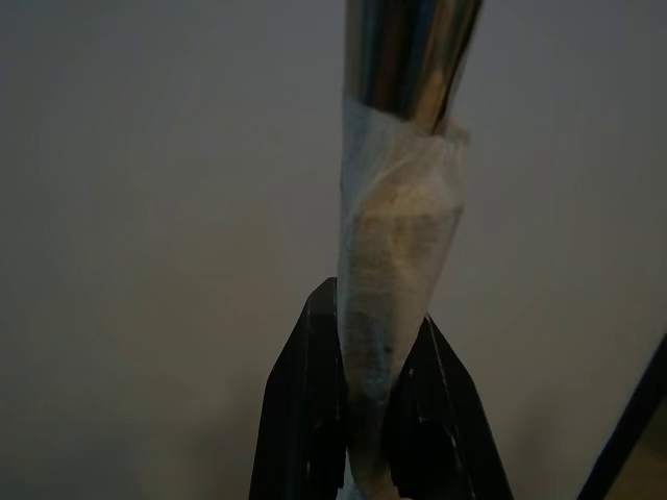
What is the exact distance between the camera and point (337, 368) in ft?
0.235

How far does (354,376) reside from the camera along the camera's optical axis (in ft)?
0.222

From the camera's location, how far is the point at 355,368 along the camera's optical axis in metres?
0.067

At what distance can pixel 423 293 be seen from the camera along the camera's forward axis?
0.202 feet

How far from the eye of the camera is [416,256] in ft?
0.196

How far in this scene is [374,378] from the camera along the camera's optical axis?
2.64 inches

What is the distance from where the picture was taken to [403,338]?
6.4 centimetres

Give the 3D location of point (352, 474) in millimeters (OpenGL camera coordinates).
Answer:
(3, -42, -81)

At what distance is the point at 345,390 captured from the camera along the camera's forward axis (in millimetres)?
69

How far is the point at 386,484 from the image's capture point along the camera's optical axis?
0.081m
